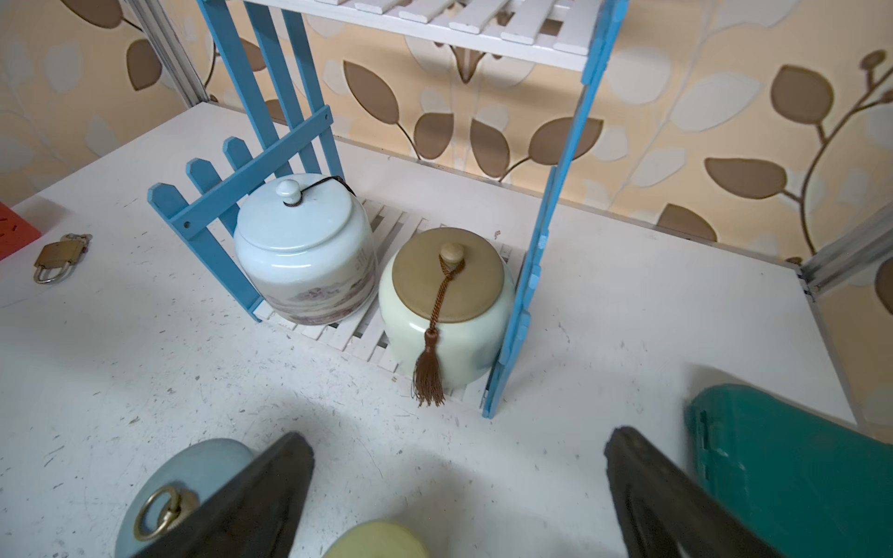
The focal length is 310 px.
(1) How far is the lid knob at [286, 189] from the end of the gripper fingers? In cm, please.
Solution: I estimate 26.3 cm.
(2) How far must I translate sideways so my jaws align with the teal case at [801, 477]? In cm, please.
Solution: Around 28.6 cm to the right.
(3) How deep is the teal case relative to the fingertips, in the gripper's pointing direction? In cm, please.
Solution: 10.0 cm in the pointing direction.
